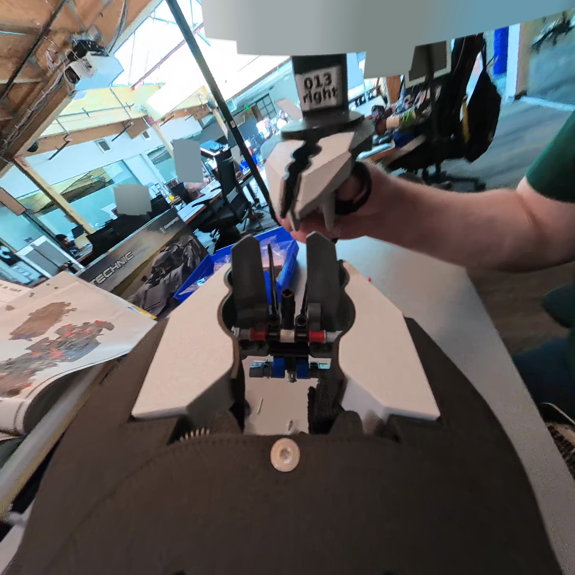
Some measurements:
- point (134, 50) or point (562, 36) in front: point (562, 36)
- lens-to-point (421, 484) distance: 0.045 meters
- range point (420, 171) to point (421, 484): 2.508 meters
